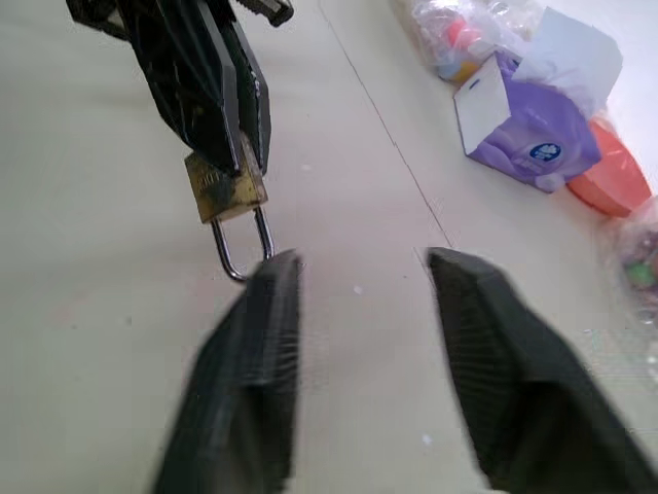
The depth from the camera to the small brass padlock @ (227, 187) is twelve centimetres.
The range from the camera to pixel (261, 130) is thirteen centimetres.
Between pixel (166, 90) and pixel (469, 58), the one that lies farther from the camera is pixel (469, 58).
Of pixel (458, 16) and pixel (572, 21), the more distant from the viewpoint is pixel (458, 16).
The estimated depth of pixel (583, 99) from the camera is thirty-five centimetres.
